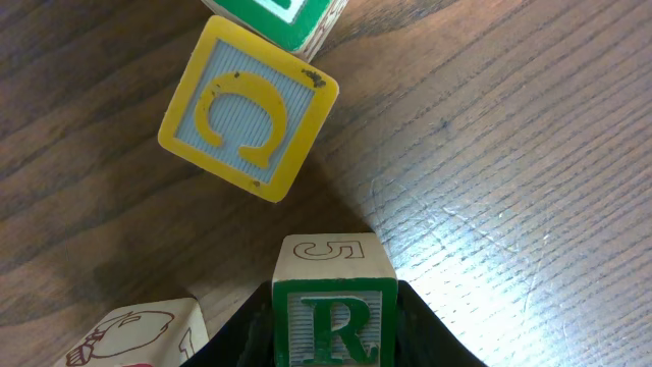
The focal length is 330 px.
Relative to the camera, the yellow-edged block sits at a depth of 0.066 meters.
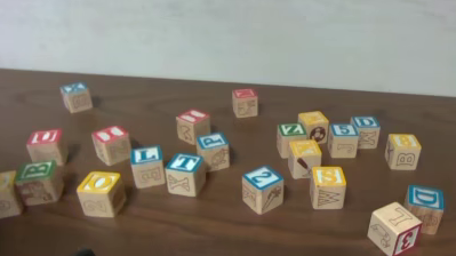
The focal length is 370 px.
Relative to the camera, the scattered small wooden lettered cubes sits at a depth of 0.348 meters.
